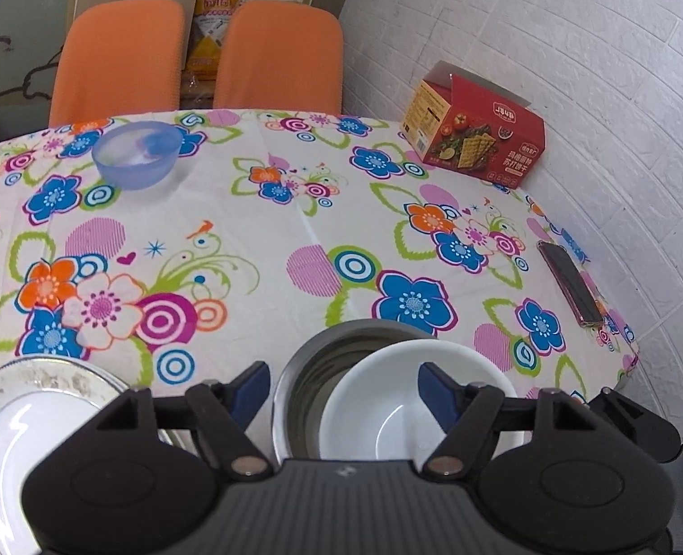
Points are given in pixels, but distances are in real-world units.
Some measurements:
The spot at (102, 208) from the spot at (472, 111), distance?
~51.0 centimeters
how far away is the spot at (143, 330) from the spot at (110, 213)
~14.0 centimeters
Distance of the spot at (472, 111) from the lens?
~44.5 centimeters
